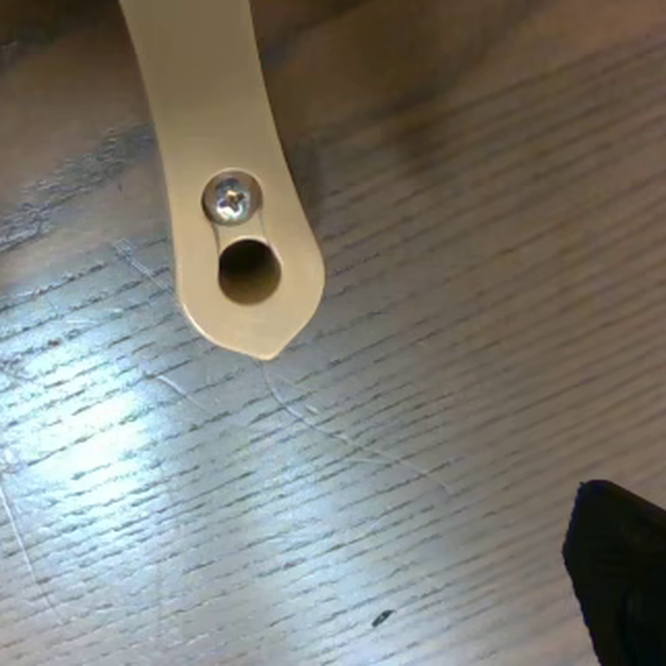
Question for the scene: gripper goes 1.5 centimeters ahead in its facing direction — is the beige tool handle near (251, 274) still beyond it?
Yes

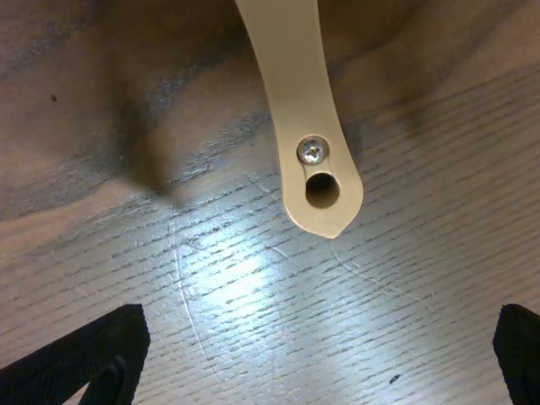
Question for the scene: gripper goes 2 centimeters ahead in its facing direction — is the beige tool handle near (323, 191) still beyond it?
Yes

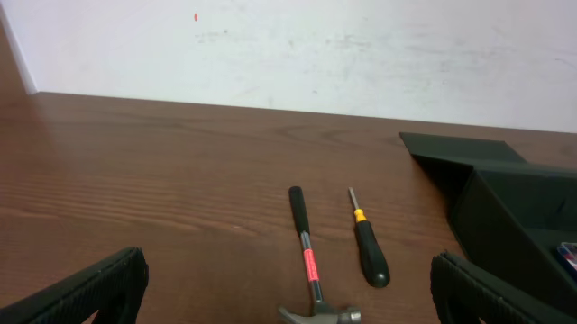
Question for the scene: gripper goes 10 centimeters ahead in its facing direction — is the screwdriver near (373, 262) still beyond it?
Yes

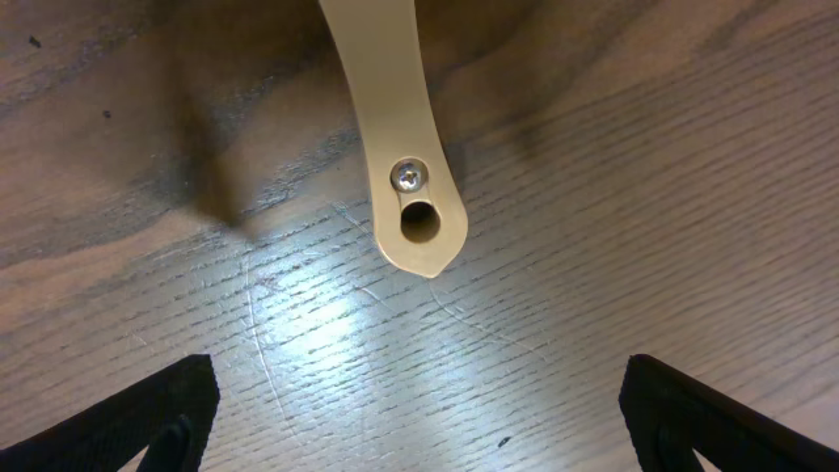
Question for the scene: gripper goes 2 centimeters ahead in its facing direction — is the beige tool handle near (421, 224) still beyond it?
Yes

